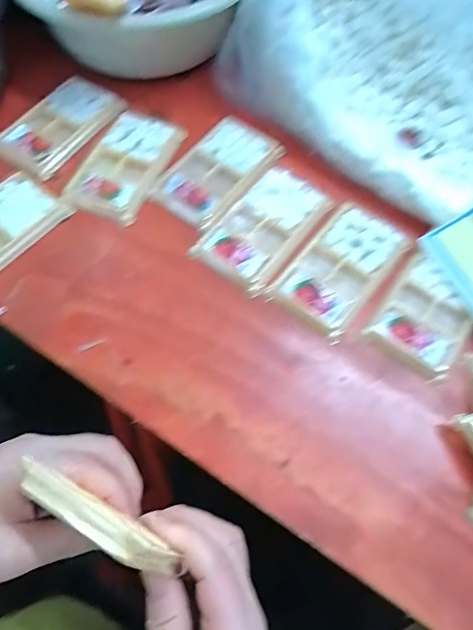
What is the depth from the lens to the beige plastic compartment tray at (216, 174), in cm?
46.8
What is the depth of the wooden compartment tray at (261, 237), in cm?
43.5
